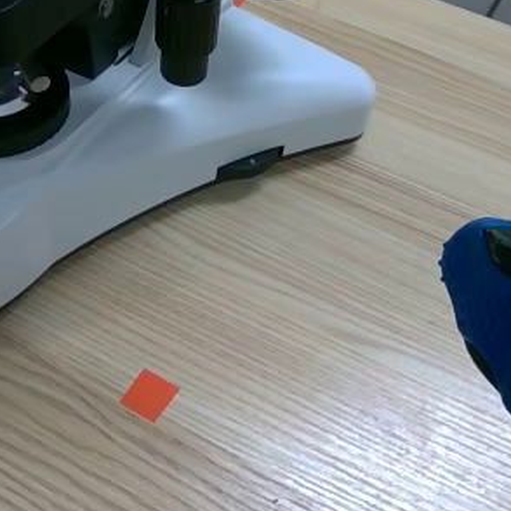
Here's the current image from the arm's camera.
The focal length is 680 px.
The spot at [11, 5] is 0.18 meters above the table.
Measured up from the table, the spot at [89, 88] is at 0.07 meters.
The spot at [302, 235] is 0.00 meters above the table.
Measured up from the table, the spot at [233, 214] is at 0.00 meters.
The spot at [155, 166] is 0.05 meters above the table.
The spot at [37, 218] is 0.05 meters above the table.
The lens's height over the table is 0.29 meters.
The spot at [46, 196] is 0.06 meters above the table.
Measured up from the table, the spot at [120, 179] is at 0.05 meters.
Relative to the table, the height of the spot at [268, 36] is 0.06 meters.
